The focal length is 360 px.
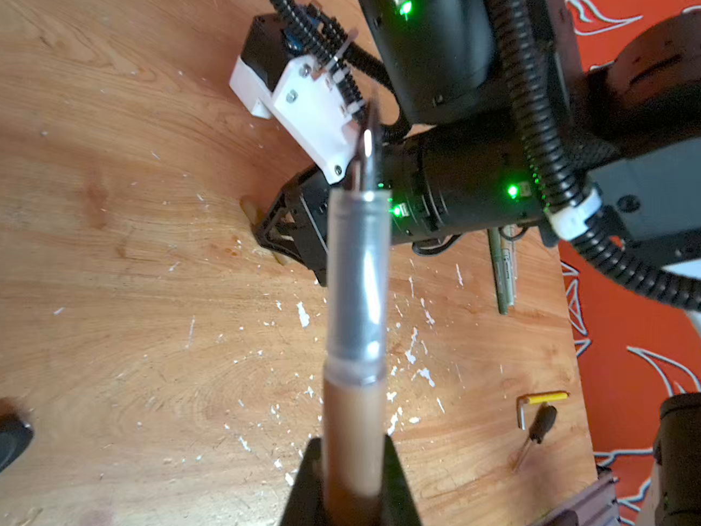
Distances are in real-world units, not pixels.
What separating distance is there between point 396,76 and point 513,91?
0.166ft

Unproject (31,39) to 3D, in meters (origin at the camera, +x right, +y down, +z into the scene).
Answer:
(-0.198, -0.129, 0.215)

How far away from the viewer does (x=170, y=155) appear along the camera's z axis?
0.26 meters

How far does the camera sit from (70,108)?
22.3 cm

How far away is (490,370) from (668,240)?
390mm

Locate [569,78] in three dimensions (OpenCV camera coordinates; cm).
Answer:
(8.4, -6.7, 14.0)

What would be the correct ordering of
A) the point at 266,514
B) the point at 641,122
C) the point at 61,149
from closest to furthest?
the point at 641,122 < the point at 61,149 < the point at 266,514

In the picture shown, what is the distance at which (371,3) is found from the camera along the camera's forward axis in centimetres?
14.4

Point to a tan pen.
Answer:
[356,302]

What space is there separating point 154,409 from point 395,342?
0.755 ft

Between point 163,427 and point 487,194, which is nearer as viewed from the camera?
point 487,194

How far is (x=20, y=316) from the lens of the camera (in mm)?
193

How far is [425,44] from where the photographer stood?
0.14 m

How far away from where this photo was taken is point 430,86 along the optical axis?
0.15 m

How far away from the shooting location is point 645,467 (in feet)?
2.26

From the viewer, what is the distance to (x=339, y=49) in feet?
0.63

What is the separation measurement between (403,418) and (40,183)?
34.3 centimetres

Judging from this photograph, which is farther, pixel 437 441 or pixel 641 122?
pixel 437 441
